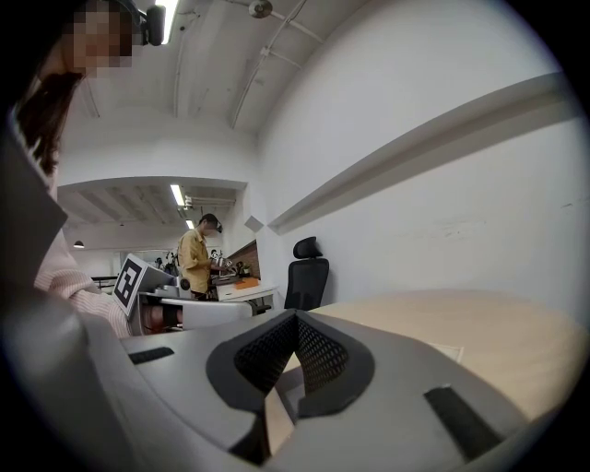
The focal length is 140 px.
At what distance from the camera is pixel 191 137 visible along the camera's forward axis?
1.430 metres

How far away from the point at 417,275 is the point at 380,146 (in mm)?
670

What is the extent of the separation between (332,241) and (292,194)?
21.40 inches

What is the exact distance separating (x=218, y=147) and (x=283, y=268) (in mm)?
1946

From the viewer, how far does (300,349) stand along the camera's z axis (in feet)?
0.313

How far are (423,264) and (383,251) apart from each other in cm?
23.3

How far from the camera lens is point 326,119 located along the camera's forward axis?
0.822 meters

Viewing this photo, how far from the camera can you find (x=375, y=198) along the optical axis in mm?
757

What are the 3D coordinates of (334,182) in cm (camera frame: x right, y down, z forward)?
(24.6, -37.5, 89.5)

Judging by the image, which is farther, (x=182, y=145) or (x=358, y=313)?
(x=182, y=145)

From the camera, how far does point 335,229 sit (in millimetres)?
1040

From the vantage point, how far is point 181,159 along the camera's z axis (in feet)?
4.368

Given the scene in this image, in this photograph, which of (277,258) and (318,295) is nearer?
(318,295)

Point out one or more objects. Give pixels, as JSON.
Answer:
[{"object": "person", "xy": [195, 257]}, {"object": "pale lid", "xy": [444, 350]}]

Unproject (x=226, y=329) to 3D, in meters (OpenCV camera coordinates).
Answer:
(-0.045, 0.058, 0.075)

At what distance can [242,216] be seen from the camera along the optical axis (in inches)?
124.28

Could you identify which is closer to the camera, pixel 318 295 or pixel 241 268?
pixel 318 295

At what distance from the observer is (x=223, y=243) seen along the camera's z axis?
20.691 feet
